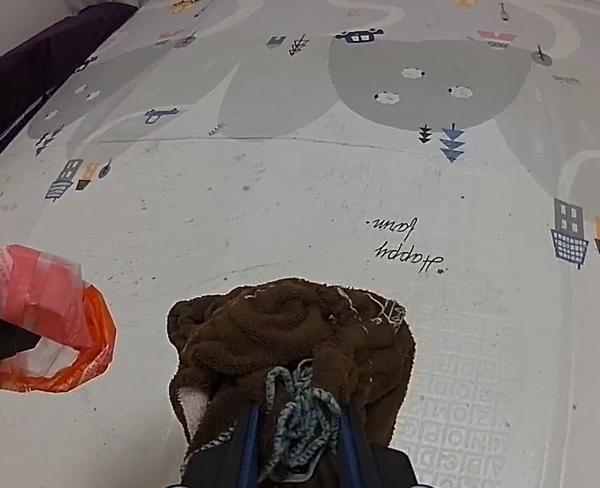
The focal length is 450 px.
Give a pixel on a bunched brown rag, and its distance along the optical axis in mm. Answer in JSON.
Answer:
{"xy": [290, 343], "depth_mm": 122}

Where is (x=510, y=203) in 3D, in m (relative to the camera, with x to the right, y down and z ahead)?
(0.277, -0.060, 0.549)

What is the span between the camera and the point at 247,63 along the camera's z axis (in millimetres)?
887

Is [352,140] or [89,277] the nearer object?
[89,277]

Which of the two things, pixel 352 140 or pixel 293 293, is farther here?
pixel 352 140

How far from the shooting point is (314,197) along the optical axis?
1.981 feet

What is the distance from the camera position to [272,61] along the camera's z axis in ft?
2.859

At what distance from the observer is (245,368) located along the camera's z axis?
0.397 ft

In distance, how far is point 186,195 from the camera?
65.2cm

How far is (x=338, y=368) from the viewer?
11.6 centimetres

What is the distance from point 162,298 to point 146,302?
2.2 centimetres

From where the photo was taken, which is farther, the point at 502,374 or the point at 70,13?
the point at 70,13

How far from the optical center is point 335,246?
1.828 feet

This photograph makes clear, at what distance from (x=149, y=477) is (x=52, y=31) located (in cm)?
126.8

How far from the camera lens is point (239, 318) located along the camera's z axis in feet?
0.413

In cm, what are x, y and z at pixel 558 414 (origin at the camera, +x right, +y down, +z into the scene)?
(27.3, 16.9, 38.7)

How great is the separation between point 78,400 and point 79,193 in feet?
1.251

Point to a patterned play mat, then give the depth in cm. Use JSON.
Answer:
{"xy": [370, 183], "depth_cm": 60.4}

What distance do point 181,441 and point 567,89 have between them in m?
0.858
